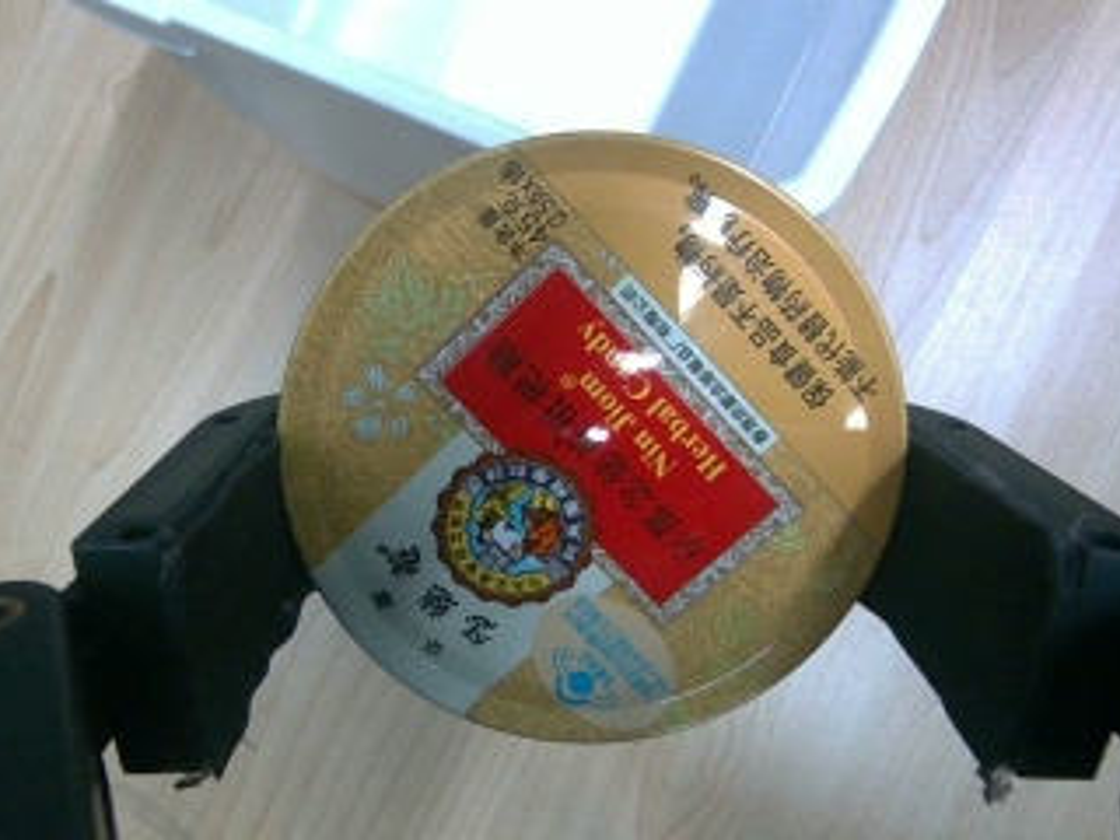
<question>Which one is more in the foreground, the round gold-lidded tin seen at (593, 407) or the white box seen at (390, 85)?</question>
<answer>round gold-lidded tin</answer>
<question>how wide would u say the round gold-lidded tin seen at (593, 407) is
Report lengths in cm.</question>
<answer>6.8</answer>
